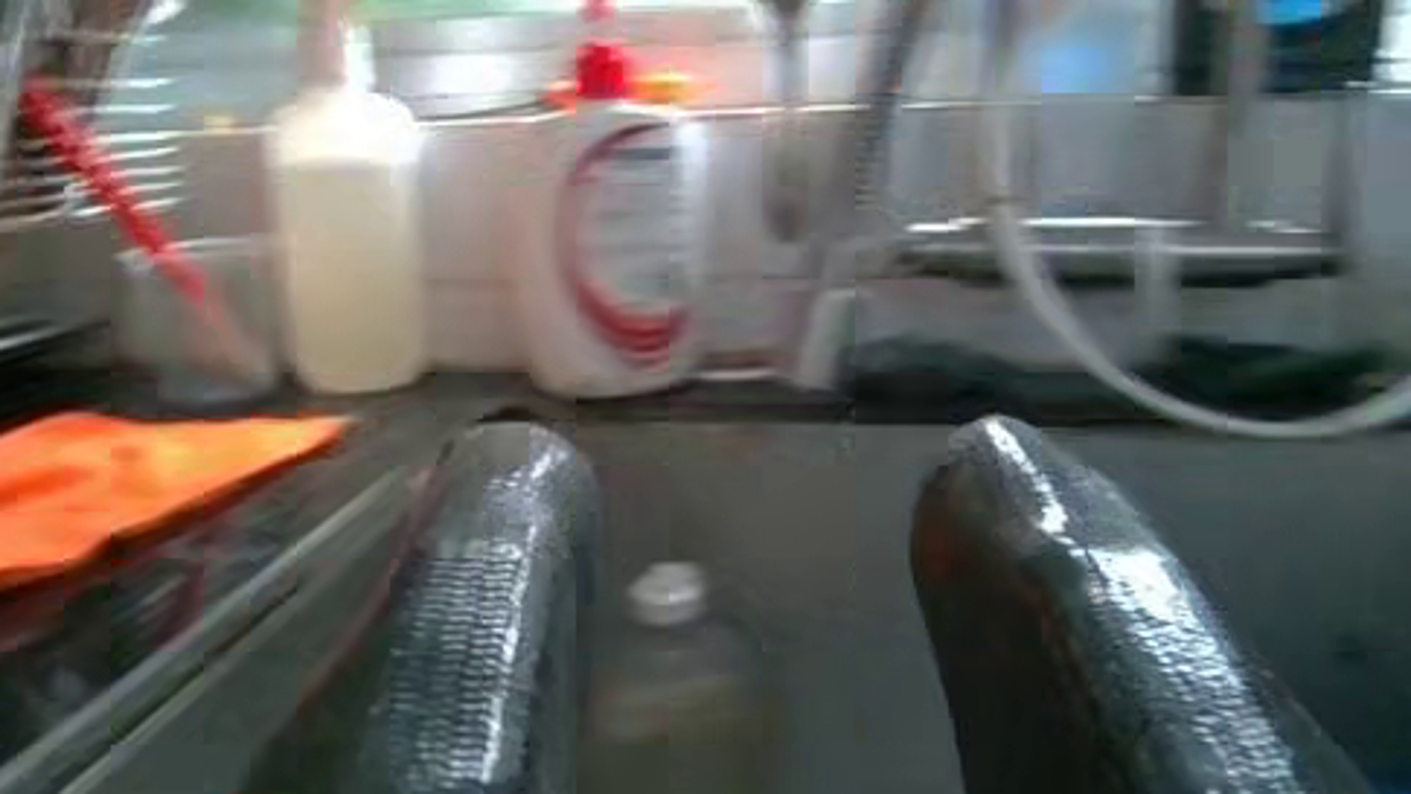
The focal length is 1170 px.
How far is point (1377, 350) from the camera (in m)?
0.50
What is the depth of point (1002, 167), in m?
0.49
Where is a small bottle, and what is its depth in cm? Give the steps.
Position in the image: (341, 143)
Edges: (273, 184), (415, 179)
Size in the image = √((415 − 273)² + (184 − 179)²) = 142 px
True size ≈ 6.7 cm
Distance from the camera = focal length × true size / size in the image = 1170 × 6.7 / 142 = 55.2 cm
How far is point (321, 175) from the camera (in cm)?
54.6
